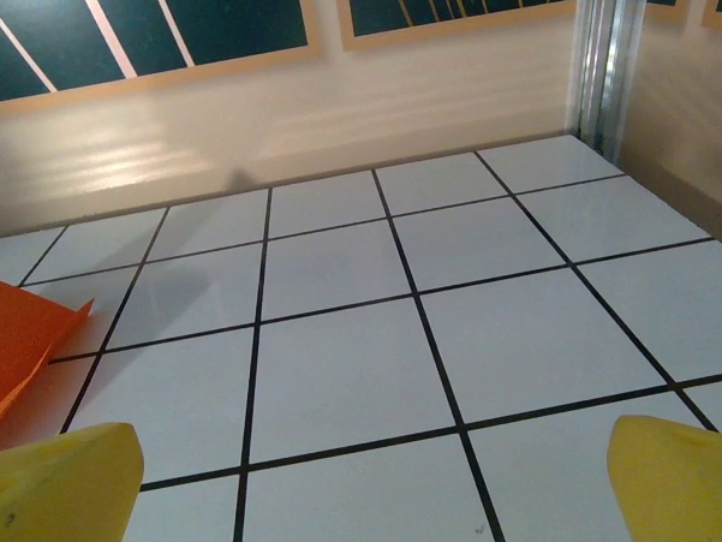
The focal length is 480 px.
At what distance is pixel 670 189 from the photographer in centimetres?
40.2

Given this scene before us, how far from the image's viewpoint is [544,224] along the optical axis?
1.127 ft

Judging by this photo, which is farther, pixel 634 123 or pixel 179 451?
pixel 634 123

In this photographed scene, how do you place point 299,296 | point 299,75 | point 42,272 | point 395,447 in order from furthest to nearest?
point 299,75 → point 42,272 → point 299,296 → point 395,447

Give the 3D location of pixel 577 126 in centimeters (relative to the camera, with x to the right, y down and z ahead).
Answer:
(22.4, -14.9, 48.8)

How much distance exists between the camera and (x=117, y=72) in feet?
1.389

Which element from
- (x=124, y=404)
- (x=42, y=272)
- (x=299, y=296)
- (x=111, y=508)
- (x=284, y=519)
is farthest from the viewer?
(x=42, y=272)

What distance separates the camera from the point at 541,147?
0.451 metres

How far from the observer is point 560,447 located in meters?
0.202

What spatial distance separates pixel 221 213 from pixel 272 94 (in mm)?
123

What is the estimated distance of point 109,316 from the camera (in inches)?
12.78

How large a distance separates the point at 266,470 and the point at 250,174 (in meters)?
0.336

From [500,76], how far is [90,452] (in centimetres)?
47.8

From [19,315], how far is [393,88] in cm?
35.8

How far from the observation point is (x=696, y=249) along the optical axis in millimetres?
297

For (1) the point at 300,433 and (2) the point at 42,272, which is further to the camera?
(2) the point at 42,272

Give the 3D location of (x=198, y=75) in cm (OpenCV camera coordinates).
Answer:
(-14.9, -18.0, 43.2)

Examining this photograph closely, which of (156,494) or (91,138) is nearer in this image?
(156,494)

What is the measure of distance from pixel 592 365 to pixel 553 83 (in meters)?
0.341

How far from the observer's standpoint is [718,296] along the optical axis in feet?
0.858

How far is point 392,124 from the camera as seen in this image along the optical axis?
473 mm

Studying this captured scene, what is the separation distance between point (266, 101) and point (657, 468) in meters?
0.441

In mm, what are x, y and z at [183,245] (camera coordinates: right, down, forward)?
(-147, -21, 392)
